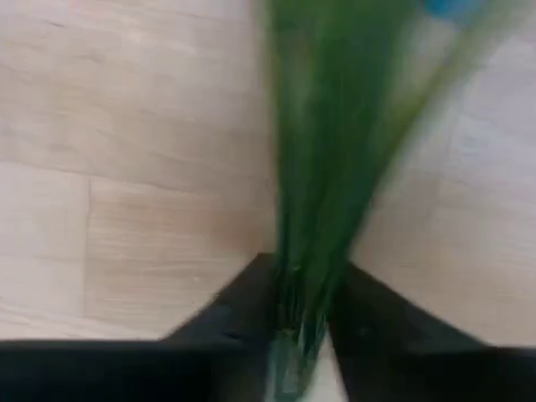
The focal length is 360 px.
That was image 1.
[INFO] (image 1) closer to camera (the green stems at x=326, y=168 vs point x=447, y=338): Point x=447, y=338.
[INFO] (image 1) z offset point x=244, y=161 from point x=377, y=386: 3.2 cm.
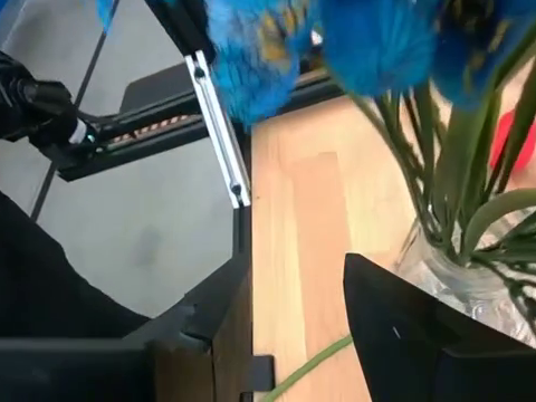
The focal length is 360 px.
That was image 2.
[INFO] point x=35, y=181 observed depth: 191.2 cm.
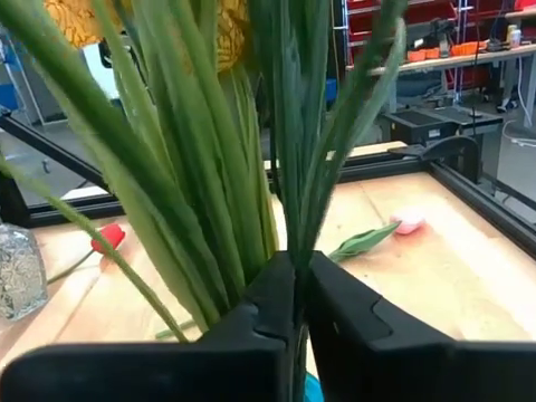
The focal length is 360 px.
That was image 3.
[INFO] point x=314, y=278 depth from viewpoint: 8.8 cm.
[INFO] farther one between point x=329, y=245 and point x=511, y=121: Point x=511, y=121.
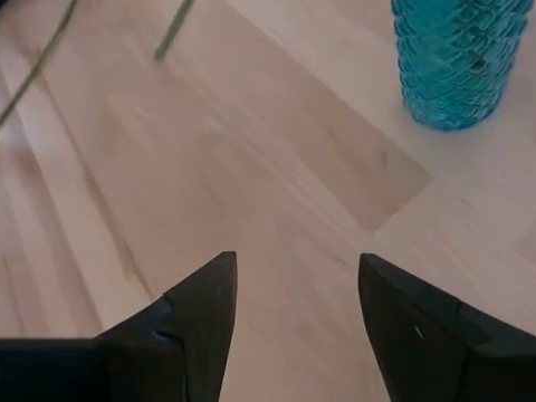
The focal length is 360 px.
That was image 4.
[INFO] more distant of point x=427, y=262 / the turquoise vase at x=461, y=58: Point x=427, y=262.
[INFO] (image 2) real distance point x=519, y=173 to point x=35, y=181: 218.2 cm.
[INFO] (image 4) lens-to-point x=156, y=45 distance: 33.3 cm.
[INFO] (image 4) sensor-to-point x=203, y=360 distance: 6.8 cm.
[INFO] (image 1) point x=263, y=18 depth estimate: 9.1 cm.
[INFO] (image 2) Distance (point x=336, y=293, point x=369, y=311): 20.9 cm.
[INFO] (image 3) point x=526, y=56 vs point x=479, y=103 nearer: Point x=526, y=56.
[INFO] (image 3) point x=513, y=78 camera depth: 342.8 cm.
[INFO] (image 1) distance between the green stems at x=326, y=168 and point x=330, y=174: 0.2 cm.
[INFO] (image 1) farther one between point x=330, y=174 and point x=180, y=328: Point x=330, y=174.
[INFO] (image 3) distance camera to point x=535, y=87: 316.3 cm.
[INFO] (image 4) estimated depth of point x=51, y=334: 28.1 cm.
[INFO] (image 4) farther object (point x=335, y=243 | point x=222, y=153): Point x=222, y=153.
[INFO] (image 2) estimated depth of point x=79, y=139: 46.0 cm.
